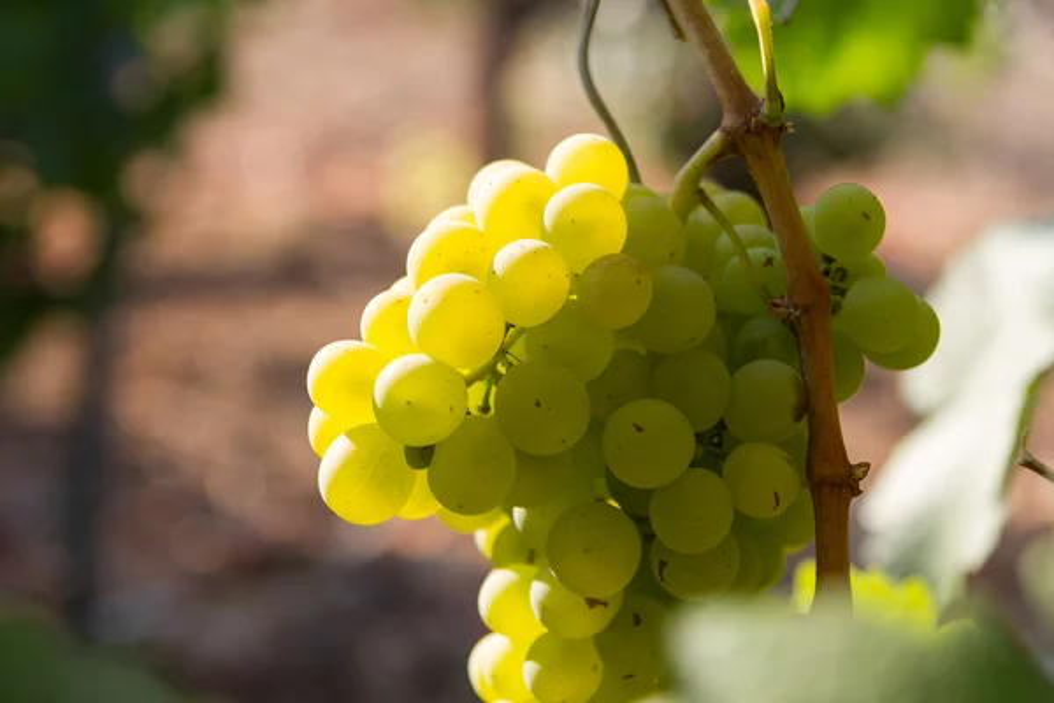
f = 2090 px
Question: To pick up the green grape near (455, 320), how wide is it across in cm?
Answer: 1.5 centimetres

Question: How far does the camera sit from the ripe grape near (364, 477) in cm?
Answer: 32.7 centimetres

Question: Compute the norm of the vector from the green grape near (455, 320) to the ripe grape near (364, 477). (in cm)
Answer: 3.0 centimetres

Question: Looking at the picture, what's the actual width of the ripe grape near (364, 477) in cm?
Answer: 1.5 centimetres

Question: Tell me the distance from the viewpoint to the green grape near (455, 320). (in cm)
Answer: 31.6 centimetres

